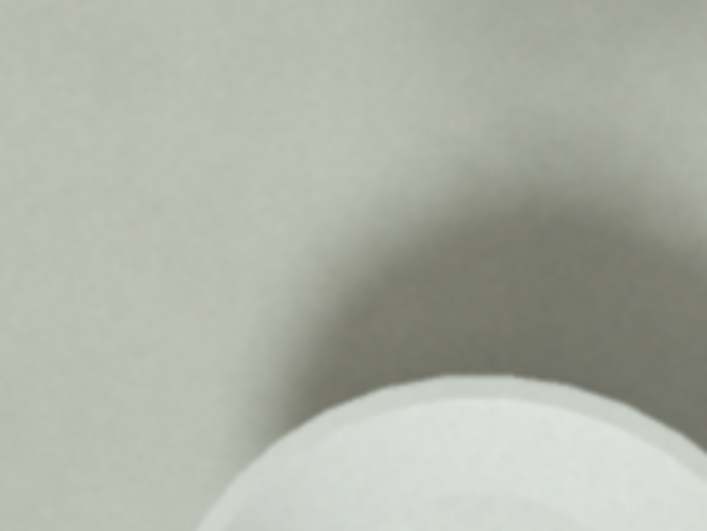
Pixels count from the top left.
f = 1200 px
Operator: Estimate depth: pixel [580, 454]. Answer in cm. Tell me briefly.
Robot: 17.5 cm or so.
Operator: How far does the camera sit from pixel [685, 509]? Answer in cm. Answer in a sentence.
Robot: Its depth is about 17.0 cm.
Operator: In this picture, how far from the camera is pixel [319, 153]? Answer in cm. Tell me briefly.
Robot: Roughly 19.0 cm from the viewpoint.
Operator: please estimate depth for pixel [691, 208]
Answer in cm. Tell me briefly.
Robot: About 18.4 cm.
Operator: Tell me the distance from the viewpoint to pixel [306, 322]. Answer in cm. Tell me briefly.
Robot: 19.2 cm, roughly.
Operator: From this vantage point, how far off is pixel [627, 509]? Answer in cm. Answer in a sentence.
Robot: It's 17.9 cm away.
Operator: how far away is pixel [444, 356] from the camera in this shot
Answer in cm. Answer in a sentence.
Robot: I'd say 19.0 cm.
